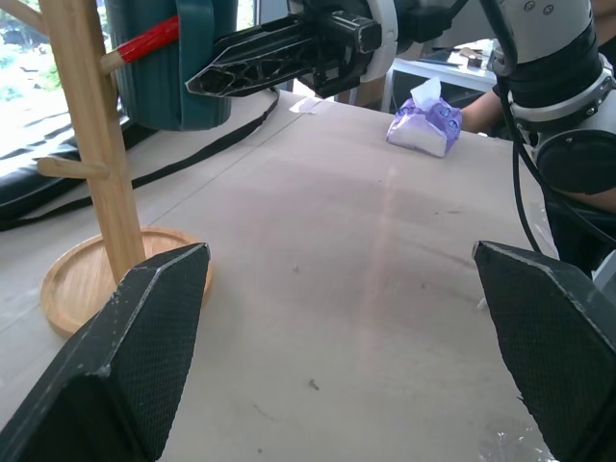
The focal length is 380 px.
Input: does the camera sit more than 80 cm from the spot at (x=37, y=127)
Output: No.
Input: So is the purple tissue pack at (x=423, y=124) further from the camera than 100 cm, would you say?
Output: No.
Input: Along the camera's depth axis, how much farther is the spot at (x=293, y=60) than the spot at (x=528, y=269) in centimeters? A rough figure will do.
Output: 13 cm farther.
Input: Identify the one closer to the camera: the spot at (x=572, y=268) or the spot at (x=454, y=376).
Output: Should be the spot at (x=572, y=268).
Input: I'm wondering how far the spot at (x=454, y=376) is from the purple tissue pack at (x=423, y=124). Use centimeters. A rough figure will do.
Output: roughly 38 cm
